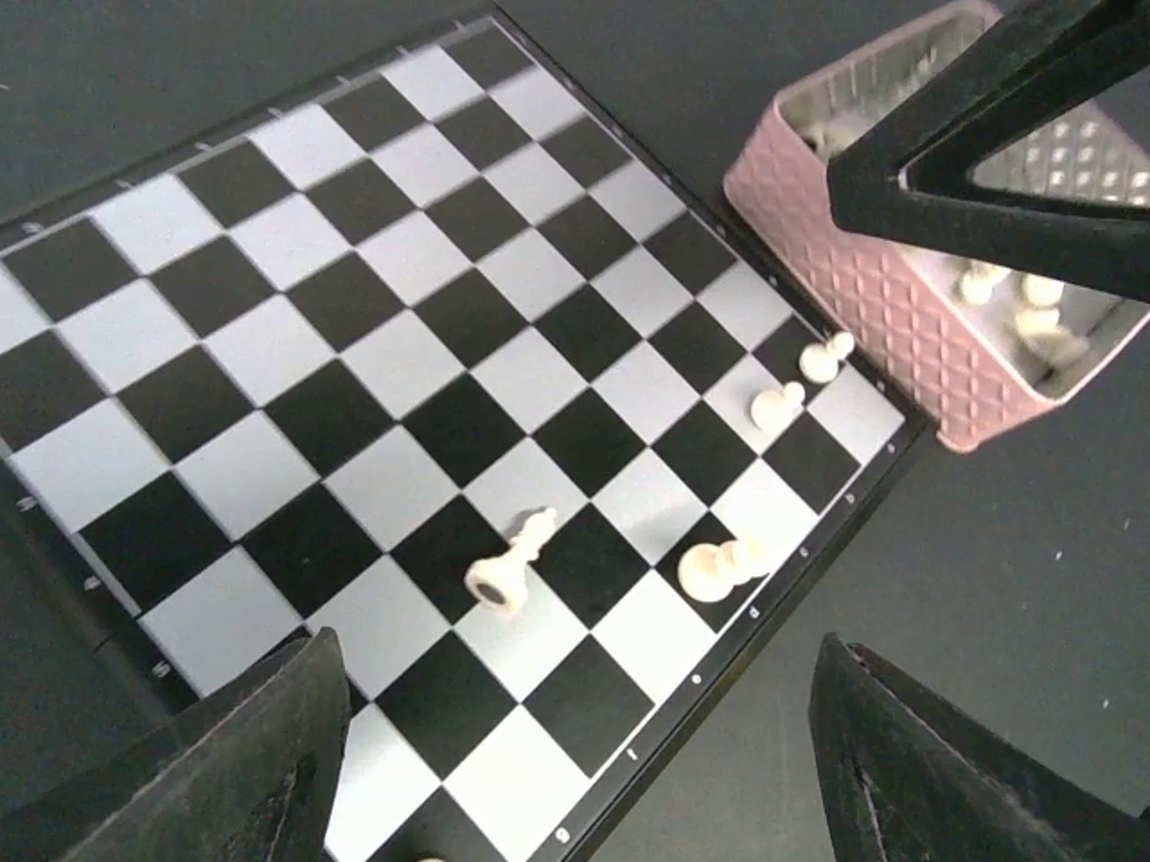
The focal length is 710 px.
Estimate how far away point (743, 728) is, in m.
0.245
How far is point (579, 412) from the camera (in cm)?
25.7
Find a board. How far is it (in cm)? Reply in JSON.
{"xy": [450, 306], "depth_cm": 26.1}
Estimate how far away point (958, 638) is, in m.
0.279
